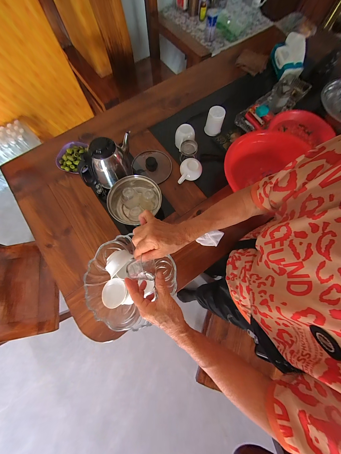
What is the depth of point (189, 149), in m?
0.56
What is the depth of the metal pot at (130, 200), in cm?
52.6
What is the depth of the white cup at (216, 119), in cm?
63.6
